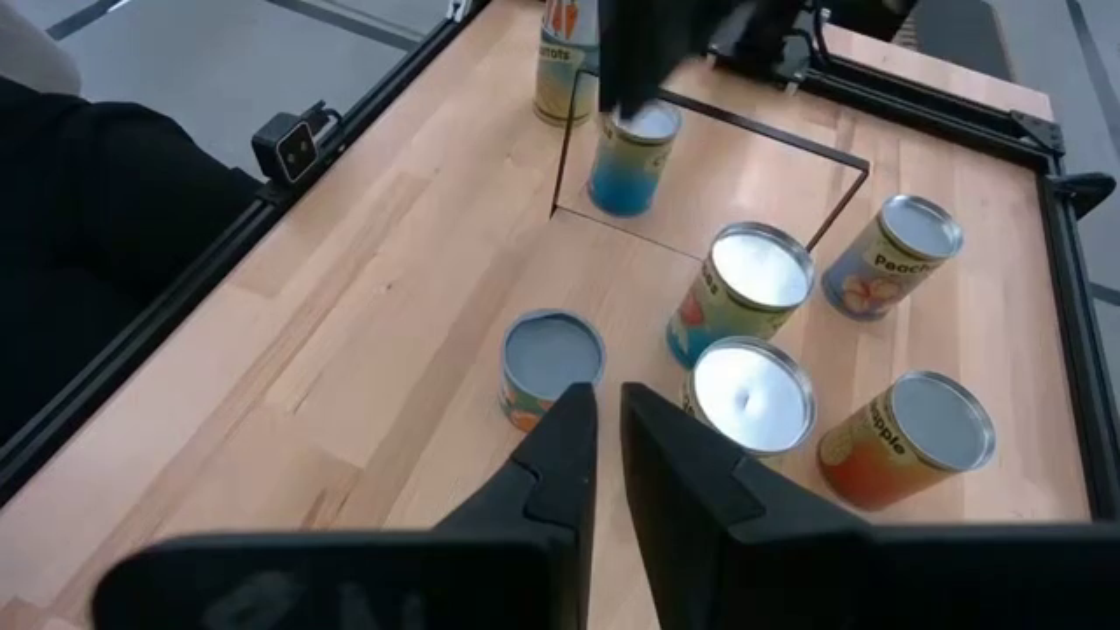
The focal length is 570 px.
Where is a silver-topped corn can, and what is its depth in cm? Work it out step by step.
Position in the image: (753, 286)
Edges: (697, 278), (781, 324)
Size in the image = √((781 - 697)² + (324 - 278)²) = 96 px
Actual size ≈ 5.9 cm
Depth = focal length × actual size / size in the image = 570 × 5.9 / 96 = 35.0 cm
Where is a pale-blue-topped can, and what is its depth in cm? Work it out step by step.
Position in the image: (636, 140)
Edges: (597, 149), (666, 164)
Size in the image = √((666 - 597)² + (164 - 149)²) = 71 px
Actual size ≈ 6.2 cm
Depth = focal length × actual size / size in the image = 570 × 6.2 / 71 = 49.8 cm
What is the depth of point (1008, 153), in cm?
69.0
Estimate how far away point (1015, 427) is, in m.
0.48
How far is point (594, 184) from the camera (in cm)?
54.5
